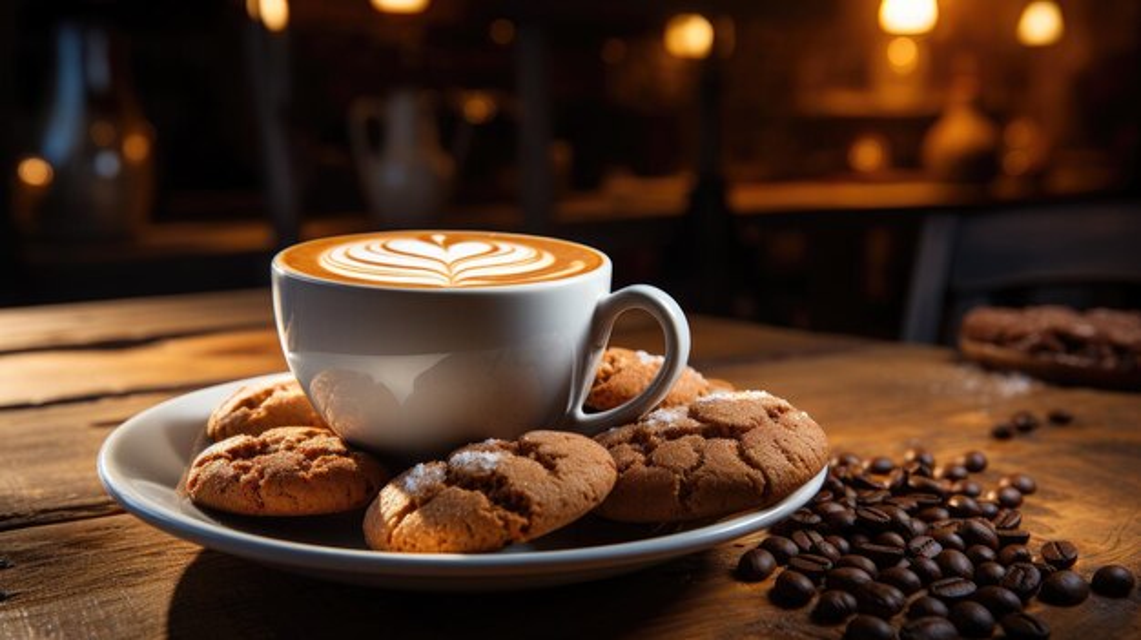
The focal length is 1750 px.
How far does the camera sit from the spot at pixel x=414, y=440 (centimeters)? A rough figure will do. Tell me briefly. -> 53 centimeters or so.
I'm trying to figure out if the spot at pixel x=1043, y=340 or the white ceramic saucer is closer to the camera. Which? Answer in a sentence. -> The white ceramic saucer is in front.
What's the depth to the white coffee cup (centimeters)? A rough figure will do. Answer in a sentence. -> That's 51 centimeters.
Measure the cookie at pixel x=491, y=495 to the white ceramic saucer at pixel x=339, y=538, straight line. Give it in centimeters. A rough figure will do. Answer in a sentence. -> My estimate is 6 centimeters.
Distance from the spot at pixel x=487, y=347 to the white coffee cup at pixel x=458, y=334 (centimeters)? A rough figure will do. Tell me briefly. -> Straight line: 1 centimeter.
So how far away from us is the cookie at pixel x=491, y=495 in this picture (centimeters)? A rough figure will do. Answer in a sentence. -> That's 46 centimeters.
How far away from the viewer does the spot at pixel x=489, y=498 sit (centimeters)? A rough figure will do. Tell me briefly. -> Around 46 centimeters.
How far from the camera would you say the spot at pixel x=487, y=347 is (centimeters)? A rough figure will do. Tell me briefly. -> 51 centimeters.
